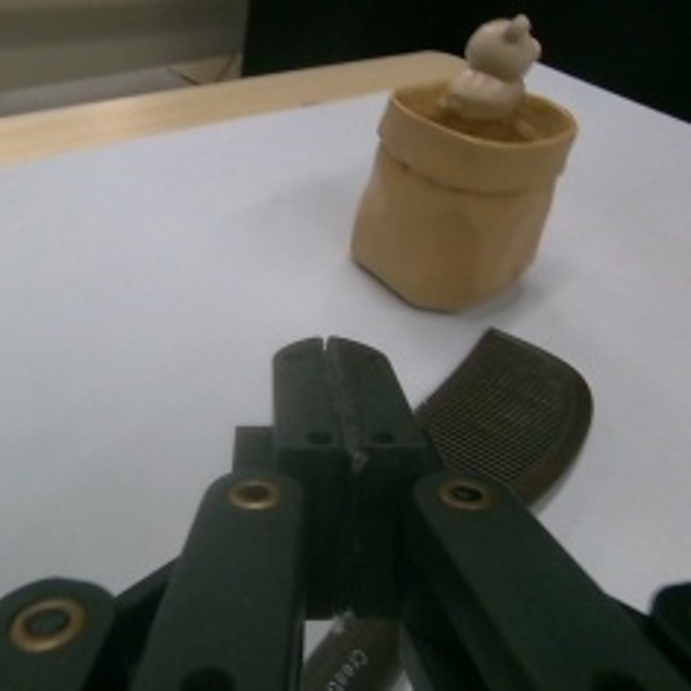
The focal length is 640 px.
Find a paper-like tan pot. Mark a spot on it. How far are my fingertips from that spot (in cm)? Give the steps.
Where the fingertips would meet: pixel (316, 395), depth ≈ 11.4 cm
Paper-like tan pot: pixel (454, 210), depth ≈ 24.0 cm
Ahead = object depth − fingertip depth = 24.0 − 11.4 = 12.6 cm
Right of the fingertips ≈ 6.3 cm
Down from the fingertips ≈ -6.1 cm
Distance = √(ahead² + right² + down²) = √(12.6² + 6.3² + (-6.1)²) = 15.4 cm
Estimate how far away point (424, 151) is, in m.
0.233
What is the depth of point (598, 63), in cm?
77.7
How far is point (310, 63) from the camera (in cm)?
121.6
